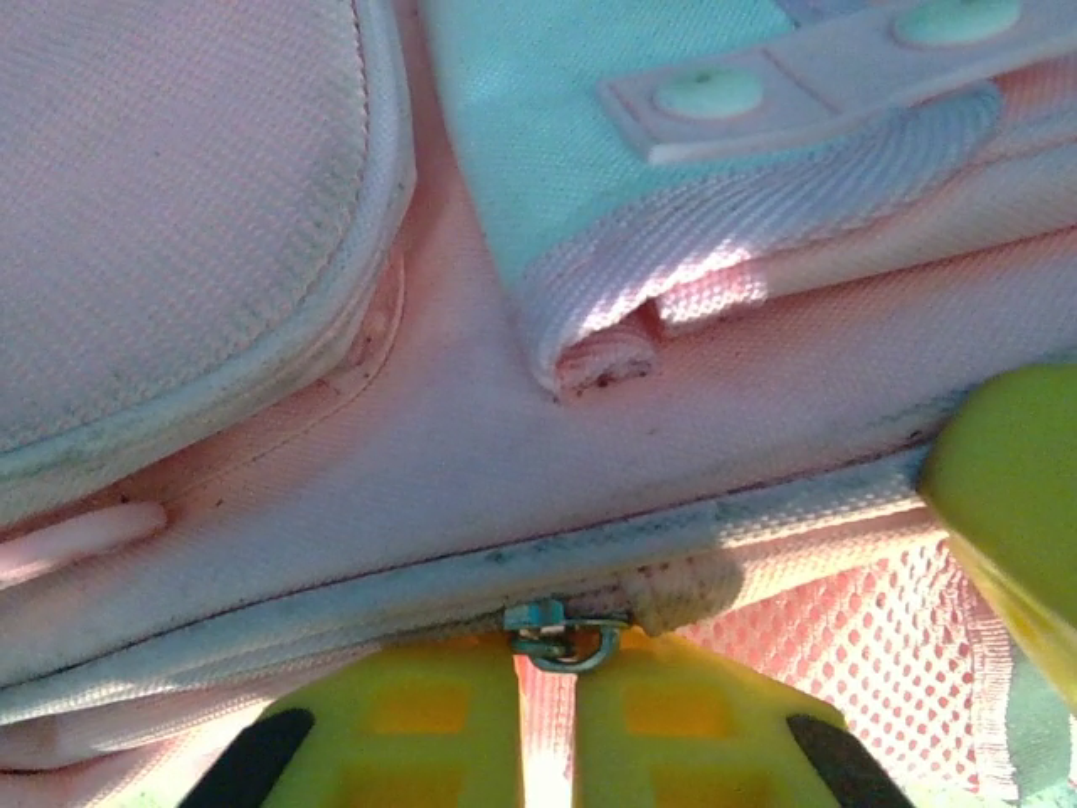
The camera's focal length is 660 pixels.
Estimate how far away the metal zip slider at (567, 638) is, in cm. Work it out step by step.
Physical size ≈ 1.3 cm
Endpoints: (504, 625), (615, 649)
Apparent size = √((615 − 504)² + (649 − 625)²) = 114 px
Depth = focal length × physical size / apparent size = 660 × 1.3 / 114 = 7.5 cm
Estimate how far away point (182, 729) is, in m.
0.089
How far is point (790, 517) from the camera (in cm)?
6.9
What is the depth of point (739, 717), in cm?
6.2
